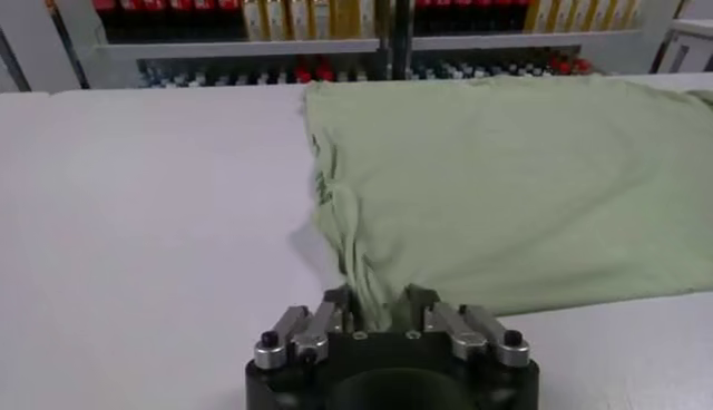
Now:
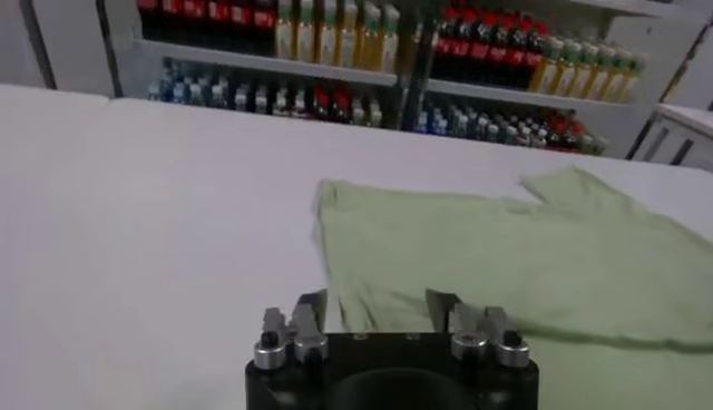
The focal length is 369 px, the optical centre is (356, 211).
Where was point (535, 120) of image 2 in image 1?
[536, 65]
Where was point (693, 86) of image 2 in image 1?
[709, 0]
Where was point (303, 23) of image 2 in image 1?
[271, 0]
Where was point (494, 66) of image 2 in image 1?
[482, 11]
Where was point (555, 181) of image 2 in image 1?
[565, 108]
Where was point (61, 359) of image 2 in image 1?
out of view
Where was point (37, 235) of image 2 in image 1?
out of view
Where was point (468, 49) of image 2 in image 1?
out of view
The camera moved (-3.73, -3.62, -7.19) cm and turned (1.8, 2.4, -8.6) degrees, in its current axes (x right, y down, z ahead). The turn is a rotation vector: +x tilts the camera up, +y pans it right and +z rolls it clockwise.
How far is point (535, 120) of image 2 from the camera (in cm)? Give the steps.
In image 1: (536, 65)
Lens distortion: small
Corrected for the turn = (536, 65) rotated by (-1.8, -2.4, 8.6) degrees = (534, 107)
Shift in y = 107 - 120 = -13 px
Pixels from centre = 107 - 211 = -104 px
Depth = (focal length · move down - pixels from centre · move ahead) / shift = (369 · (-3.62) - (-104) · (-7.19)) / (-13) = (-1335.78 - 747.76) / (-13) = -2083.54 / (-13) = 160.3 cm
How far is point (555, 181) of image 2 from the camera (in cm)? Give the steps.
In image 1: (565, 108)
Lens distortion: small
Corrected for the turn = (565, 108) rotated by (-1.8, -2.4, 8.6) degrees = (555, 153)
Shift in y = 153 - 181 = -28 px
Pixels from centre = 153 - 211 = -58 px
Depth = (focal length · move down - pixels from centre · move ahead) / shift = (369 · (-3.62) - (-58) · (-7.19)) / (-28) = (-1335.78 - 417.02) / (-28) = -1752.8 / (-28) = 62.6 cm
